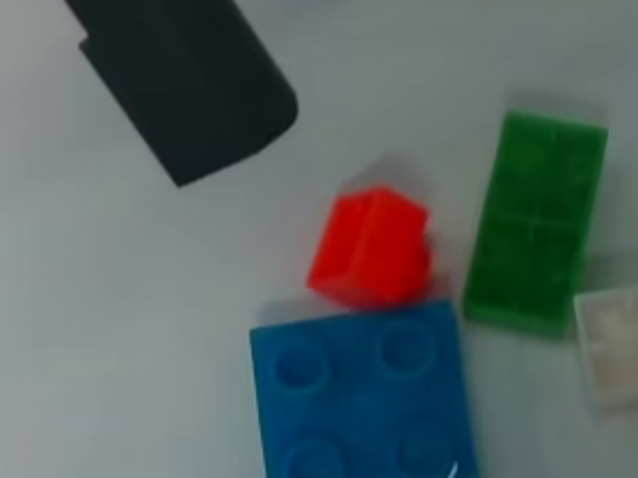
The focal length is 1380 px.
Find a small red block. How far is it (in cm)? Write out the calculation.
Position in the image: (371, 245)
Edge pixels: (369, 188), (369, 307)
Size in the image = 307 - 188 = 119 px
True size ~ 1.8 cm
Distance from the camera = focal length * true size / size in the image = 1380 * 1.8 / 119 = 20.9 cm
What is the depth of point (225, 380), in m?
0.22
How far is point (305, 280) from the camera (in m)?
0.22
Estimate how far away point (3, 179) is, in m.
0.23
